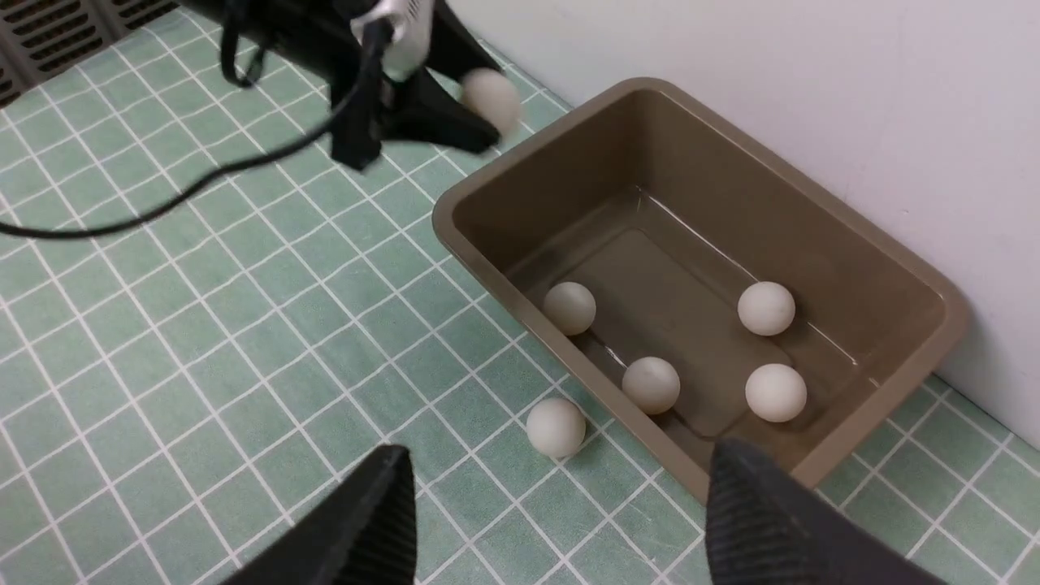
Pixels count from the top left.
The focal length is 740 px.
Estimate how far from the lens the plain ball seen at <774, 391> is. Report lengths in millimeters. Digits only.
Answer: 496
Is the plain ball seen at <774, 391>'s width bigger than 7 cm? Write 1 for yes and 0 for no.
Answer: 0
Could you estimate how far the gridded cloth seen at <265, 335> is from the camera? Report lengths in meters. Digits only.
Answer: 0.558
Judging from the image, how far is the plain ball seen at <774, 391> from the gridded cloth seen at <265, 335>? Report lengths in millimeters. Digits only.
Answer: 372
